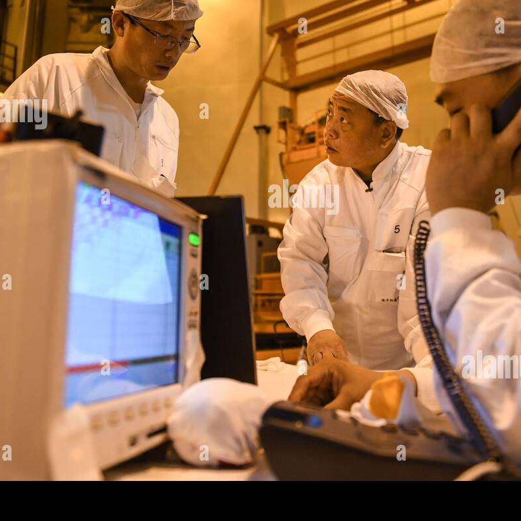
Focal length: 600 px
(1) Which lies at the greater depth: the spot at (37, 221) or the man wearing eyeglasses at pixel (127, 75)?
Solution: man wearing eyeglasses at pixel (127, 75)
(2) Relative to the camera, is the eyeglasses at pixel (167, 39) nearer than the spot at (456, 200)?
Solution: Nope.
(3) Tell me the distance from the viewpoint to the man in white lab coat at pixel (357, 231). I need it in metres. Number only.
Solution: 1.61
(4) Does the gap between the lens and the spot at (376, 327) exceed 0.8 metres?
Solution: Yep.
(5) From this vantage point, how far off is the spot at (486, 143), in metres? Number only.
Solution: 0.78
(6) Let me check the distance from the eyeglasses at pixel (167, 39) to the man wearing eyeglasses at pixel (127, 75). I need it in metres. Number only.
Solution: 0.16
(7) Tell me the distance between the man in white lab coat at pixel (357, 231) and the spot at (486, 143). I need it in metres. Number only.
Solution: 0.84
